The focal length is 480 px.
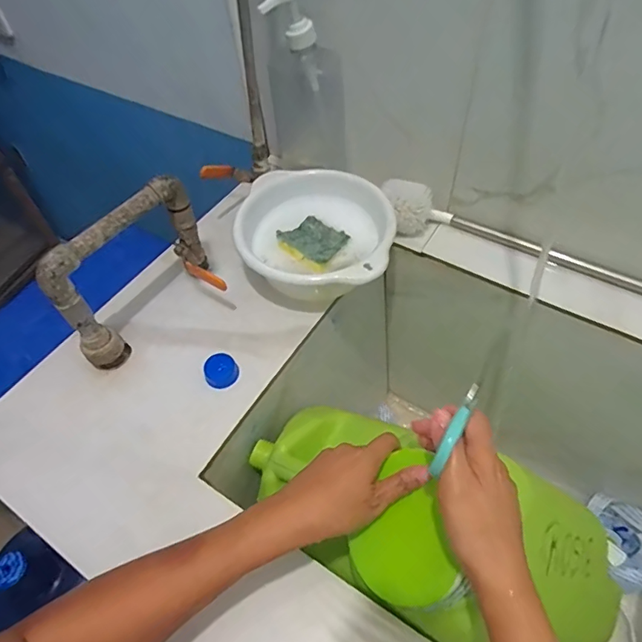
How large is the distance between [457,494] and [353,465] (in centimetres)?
10.2

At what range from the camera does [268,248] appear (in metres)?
0.635

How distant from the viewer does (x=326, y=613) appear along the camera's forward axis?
1.426 feet

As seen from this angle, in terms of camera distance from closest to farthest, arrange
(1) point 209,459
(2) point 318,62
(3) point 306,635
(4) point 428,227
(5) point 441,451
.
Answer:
(5) point 441,451 → (3) point 306,635 → (1) point 209,459 → (2) point 318,62 → (4) point 428,227

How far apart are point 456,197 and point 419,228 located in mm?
69

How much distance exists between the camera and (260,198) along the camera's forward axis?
2.134ft

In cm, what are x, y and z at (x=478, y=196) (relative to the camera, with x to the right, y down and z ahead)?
(21.7, -17.1, 65.8)

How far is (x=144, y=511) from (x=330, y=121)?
543 mm

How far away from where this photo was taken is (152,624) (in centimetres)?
32.9

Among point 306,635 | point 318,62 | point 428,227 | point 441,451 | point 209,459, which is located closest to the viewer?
point 441,451

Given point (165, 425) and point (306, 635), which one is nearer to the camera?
point (306, 635)

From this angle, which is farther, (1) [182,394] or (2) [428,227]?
(2) [428,227]

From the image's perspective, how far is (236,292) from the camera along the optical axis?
642 millimetres

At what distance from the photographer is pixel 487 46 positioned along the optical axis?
1.696 feet

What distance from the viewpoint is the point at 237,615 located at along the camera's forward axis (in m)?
0.430

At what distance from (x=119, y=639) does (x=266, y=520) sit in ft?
0.394

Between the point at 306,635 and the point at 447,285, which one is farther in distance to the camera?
the point at 447,285

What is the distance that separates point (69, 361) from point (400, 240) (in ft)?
1.509

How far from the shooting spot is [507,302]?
2.142 feet

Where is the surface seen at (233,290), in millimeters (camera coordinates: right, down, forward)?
(-118, -41, 645)

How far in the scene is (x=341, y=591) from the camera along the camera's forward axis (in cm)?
44.1

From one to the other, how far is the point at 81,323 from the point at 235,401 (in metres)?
0.188

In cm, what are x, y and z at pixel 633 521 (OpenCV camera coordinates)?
(50.4, 32.3, 76.9)
